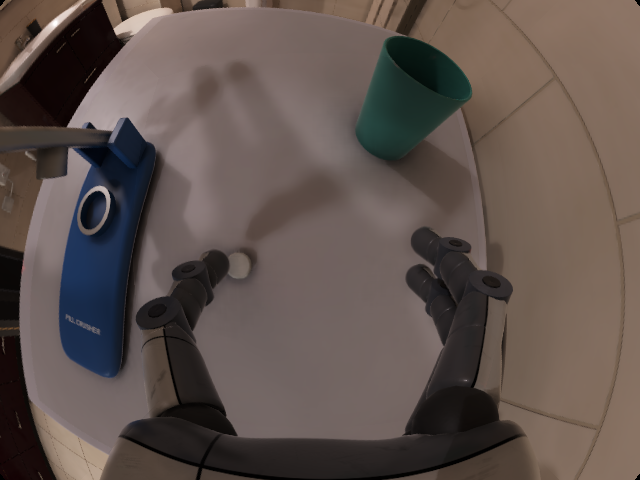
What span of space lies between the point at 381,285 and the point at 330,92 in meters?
0.184

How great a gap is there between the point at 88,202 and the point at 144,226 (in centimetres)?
6.2

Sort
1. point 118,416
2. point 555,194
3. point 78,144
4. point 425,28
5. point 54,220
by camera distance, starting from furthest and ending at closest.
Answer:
1. point 425,28
2. point 555,194
3. point 54,220
4. point 118,416
5. point 78,144

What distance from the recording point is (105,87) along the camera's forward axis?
16.6 cm

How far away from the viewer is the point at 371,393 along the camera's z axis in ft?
0.495

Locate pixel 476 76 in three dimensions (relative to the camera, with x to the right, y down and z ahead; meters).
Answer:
(0.295, -0.308, 0.306)

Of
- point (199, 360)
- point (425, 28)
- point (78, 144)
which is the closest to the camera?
point (199, 360)

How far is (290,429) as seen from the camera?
13.6 centimetres

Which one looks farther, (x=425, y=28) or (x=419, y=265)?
(x=425, y=28)

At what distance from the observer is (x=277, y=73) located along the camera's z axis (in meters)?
0.199

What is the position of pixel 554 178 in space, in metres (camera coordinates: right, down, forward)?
(0.282, -0.074, 0.181)

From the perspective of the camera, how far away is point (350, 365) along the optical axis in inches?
6.05

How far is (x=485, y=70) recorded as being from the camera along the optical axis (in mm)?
279

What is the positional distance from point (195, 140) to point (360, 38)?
10.05 inches

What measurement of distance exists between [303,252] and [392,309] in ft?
0.257

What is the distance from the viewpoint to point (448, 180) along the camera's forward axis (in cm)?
20.3

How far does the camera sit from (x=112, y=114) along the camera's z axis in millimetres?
161

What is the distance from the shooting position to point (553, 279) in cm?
17.7

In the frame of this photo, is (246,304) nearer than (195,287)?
No

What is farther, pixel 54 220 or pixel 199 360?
pixel 54 220

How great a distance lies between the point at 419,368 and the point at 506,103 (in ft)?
1.278

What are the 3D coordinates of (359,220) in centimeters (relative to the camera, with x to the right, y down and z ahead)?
(3.0, -1.5, 17.8)

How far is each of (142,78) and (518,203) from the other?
0.498m
